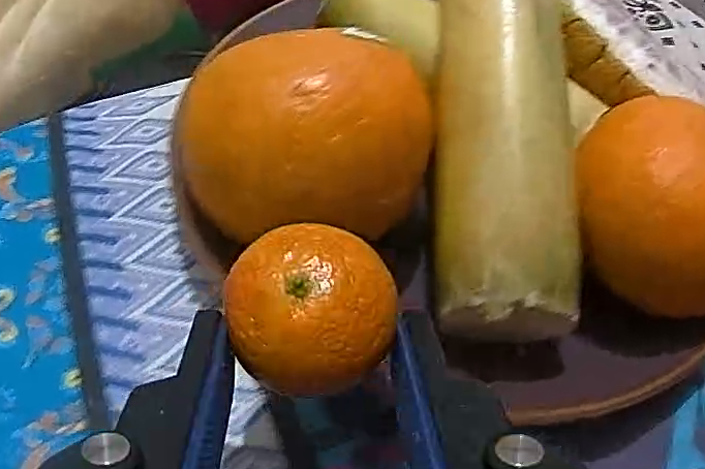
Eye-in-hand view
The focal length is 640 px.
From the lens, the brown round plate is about fourteen centimetres away.
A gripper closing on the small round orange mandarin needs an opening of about three centimetres.
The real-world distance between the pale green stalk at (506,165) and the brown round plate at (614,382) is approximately six centimetres.
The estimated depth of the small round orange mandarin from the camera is eleven centimetres.
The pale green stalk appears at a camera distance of fourteen centimetres.
